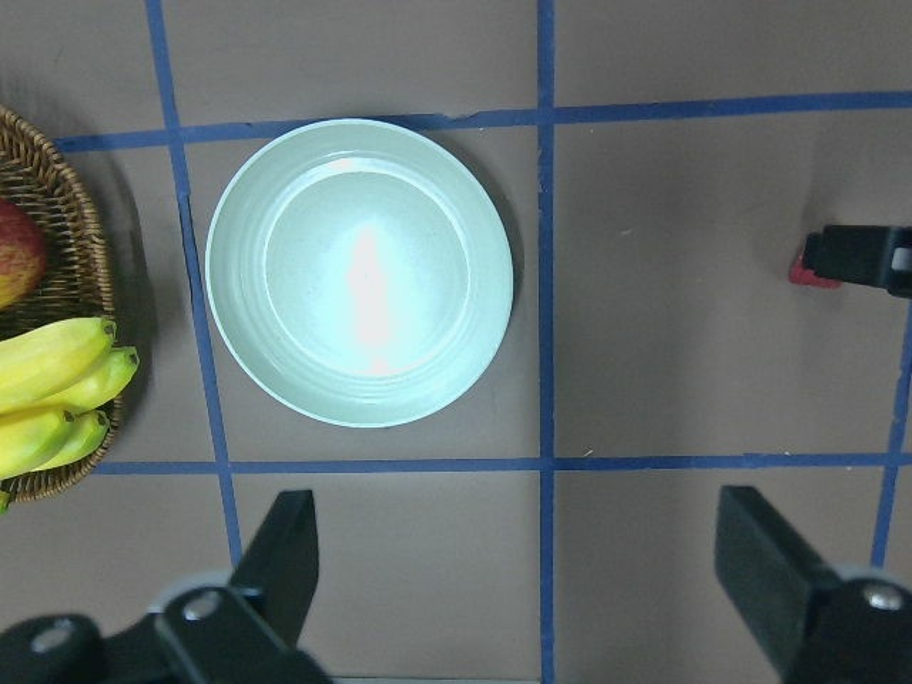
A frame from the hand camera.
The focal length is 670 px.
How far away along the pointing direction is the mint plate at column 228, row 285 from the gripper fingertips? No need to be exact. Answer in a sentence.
To be level with the mint plate, the gripper must still advance 0.28 m.
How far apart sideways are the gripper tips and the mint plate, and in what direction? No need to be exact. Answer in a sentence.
The arm's lateral step to align the jaws with the mint plate is 0.17 m left.
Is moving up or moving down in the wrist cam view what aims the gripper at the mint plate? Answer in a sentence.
In my own camera frame, to point at the mint plate I have to go up.
